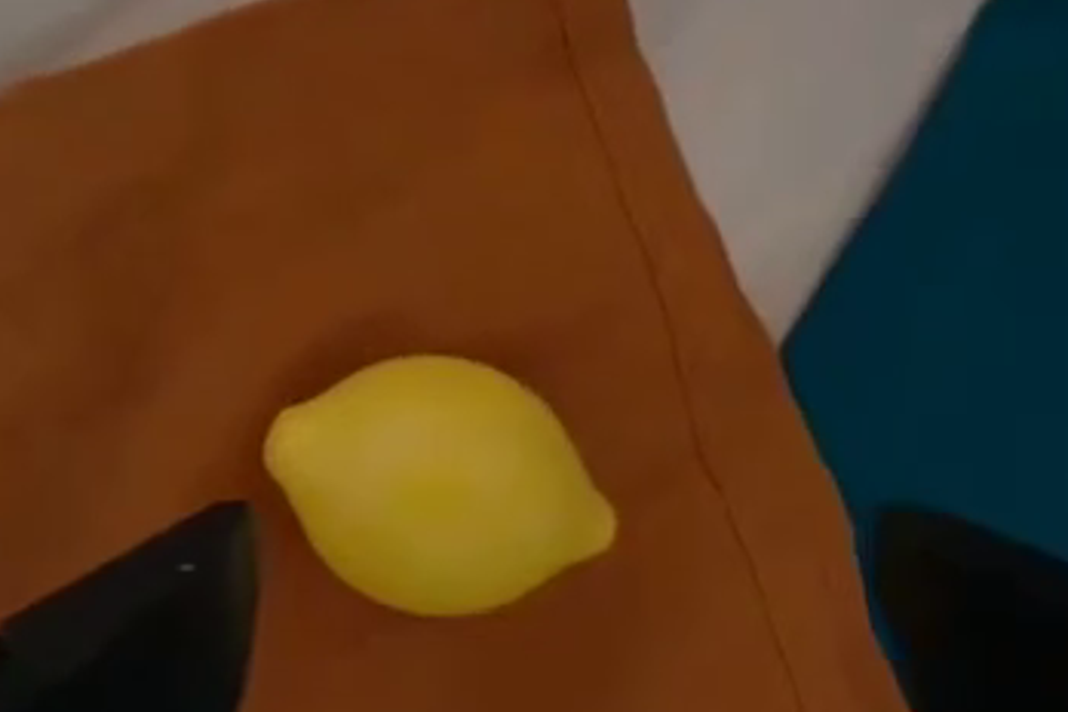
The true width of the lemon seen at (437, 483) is 45 millimetres.
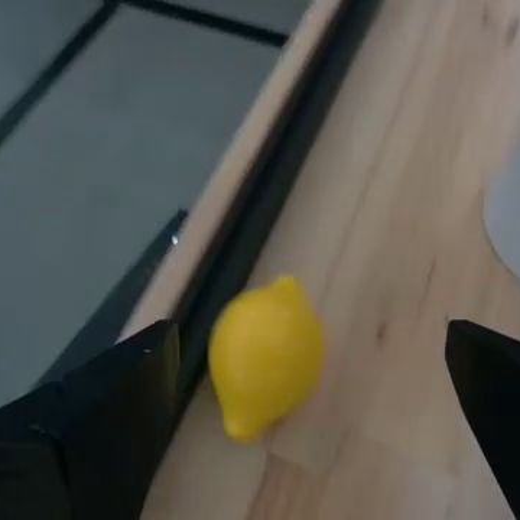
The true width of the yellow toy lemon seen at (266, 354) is 47 millimetres.
